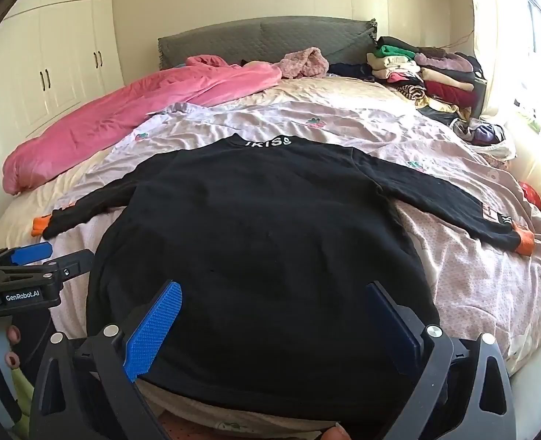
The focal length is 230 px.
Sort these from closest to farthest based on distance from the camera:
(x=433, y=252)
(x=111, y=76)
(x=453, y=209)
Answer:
1. (x=433, y=252)
2. (x=453, y=209)
3. (x=111, y=76)

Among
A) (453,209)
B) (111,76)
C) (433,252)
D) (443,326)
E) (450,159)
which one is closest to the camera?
(443,326)

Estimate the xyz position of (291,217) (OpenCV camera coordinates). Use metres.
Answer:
(0.026, -0.003, 0.283)

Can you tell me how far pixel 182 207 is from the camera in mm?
313

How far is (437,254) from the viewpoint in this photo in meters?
0.217

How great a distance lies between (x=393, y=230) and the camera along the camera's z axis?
248mm

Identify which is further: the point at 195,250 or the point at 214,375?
the point at 195,250

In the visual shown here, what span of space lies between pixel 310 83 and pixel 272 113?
0.853 m

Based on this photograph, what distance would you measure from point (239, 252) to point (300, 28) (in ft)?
7.169

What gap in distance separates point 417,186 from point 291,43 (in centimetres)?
199.4

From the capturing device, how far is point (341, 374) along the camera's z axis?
15.3 centimetres

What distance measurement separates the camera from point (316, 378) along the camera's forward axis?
6.07 inches

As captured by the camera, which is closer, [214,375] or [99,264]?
[214,375]

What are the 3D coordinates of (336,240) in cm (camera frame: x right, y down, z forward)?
(7.5, 2.3, 24.8)

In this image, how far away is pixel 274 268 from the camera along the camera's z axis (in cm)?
23.3

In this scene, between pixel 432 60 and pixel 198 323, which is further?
pixel 432 60

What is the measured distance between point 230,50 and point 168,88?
1316 millimetres

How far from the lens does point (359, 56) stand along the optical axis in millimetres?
1531

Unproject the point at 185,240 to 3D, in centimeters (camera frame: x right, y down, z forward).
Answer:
(-10.4, 2.6, 26.3)

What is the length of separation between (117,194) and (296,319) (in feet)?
1.182

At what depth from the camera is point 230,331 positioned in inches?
7.53

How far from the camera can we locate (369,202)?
28.8 cm

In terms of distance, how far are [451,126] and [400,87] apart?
1.553 feet
